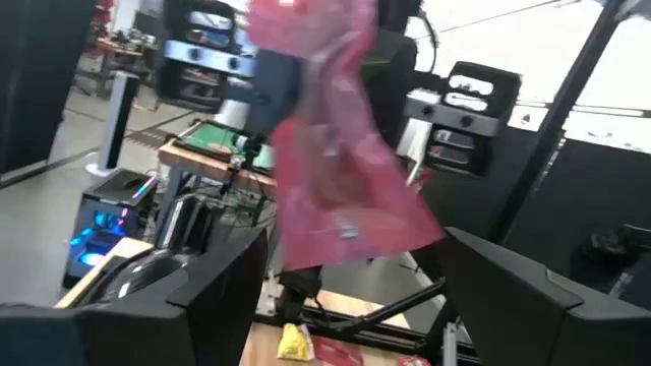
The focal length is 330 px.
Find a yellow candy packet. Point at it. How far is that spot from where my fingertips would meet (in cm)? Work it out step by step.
Where the fingertips would meet: at (358, 243), depth ≈ 11.0 cm
Yellow candy packet: at (295, 347), depth ≈ 63.7 cm
Ahead = object depth − fingertip depth = 63.7 − 11.0 = 52.7 cm
Right of the fingertips ≈ -7.2 cm
Down from the fingertips ≈ 29.5 cm
Total distance = √(ahead² + right² + down²) = √(52.7² + (-7.2)² + 29.5²) = 60.8 cm
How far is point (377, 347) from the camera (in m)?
0.763
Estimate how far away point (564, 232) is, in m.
2.201
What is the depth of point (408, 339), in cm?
80.9
